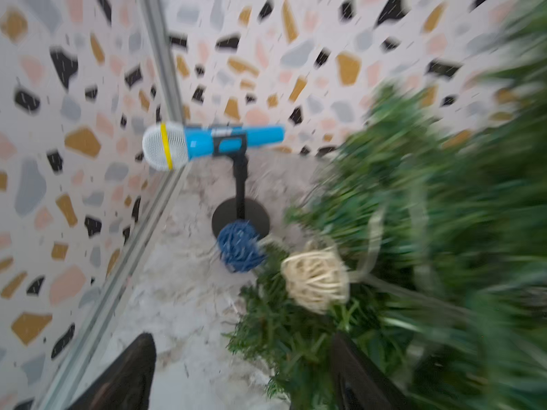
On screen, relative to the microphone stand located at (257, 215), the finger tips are lower.
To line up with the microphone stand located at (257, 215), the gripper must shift right.
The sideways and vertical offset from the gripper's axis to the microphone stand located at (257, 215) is 0.030 meters right and 0.134 meters down.
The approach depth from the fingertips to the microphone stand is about 0.364 meters.
